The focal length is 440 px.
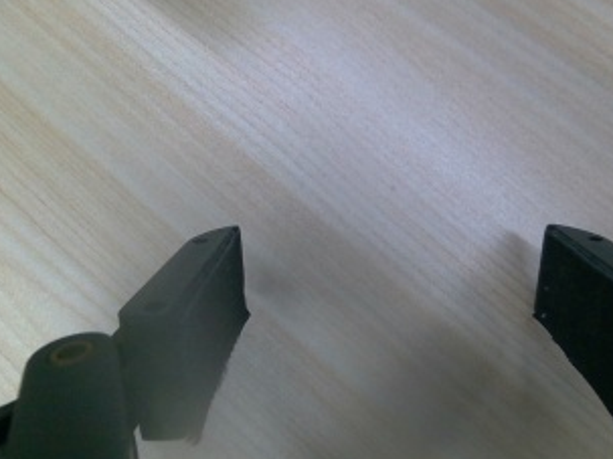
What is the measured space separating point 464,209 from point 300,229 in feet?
0.141

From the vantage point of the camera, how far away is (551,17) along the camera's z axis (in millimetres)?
109

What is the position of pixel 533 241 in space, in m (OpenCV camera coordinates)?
(0.058, 0.003, 0.108)

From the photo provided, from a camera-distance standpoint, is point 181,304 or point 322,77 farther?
point 322,77

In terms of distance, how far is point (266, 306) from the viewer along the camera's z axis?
0.117m

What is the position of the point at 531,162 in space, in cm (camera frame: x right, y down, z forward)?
(5.8, -1.7, 10.9)

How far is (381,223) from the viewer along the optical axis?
11.4cm

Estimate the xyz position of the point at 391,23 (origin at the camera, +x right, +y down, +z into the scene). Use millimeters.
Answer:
(23, -55, 115)

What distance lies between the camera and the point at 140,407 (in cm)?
6.9

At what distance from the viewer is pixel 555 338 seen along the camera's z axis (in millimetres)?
84

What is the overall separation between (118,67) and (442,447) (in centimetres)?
13.3

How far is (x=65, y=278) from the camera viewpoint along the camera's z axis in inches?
4.92

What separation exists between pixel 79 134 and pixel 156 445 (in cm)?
8.6

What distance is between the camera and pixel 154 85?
0.407 ft

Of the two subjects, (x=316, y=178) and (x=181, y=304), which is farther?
(x=316, y=178)

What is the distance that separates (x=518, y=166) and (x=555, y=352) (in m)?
0.049

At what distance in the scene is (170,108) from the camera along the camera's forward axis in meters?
0.123

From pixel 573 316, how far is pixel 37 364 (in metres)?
0.088

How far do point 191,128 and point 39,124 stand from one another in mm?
43

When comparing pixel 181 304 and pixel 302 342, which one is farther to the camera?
pixel 302 342

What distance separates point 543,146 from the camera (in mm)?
108
